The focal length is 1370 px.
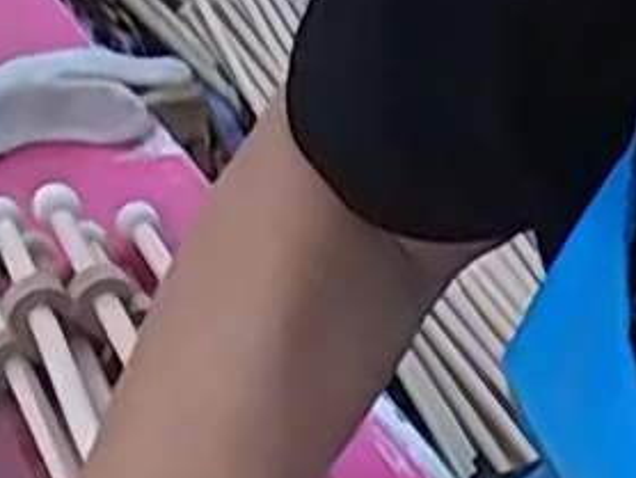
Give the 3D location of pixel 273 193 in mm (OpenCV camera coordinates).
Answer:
(-14, -14, 419)

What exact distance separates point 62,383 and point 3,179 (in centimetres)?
16.0

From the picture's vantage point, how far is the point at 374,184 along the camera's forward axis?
14.71 inches

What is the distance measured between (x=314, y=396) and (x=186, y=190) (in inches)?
10.77

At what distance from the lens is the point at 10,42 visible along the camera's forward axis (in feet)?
3.287

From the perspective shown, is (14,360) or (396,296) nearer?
(396,296)

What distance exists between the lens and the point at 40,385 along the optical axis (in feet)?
1.765

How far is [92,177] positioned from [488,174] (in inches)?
14.74

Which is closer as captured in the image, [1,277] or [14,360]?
[14,360]

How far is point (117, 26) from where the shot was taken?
1.768 metres

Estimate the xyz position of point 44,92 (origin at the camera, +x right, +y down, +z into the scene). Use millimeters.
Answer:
(-139, -74, 690)

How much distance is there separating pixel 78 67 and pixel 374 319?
32.3cm

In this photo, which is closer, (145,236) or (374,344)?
(374,344)

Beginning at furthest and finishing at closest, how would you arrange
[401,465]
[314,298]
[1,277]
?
[1,277]
[401,465]
[314,298]

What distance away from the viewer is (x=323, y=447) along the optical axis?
42.1cm

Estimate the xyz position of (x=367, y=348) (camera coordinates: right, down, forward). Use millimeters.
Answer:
(15, 34, 431)

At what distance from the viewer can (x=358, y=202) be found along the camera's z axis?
388 millimetres

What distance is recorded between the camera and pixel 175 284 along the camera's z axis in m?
0.429

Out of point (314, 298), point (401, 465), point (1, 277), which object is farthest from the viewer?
point (1, 277)

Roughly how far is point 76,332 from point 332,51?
0.690ft

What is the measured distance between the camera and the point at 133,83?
706 millimetres

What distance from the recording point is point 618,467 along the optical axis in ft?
0.838

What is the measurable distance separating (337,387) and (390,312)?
0.106 ft
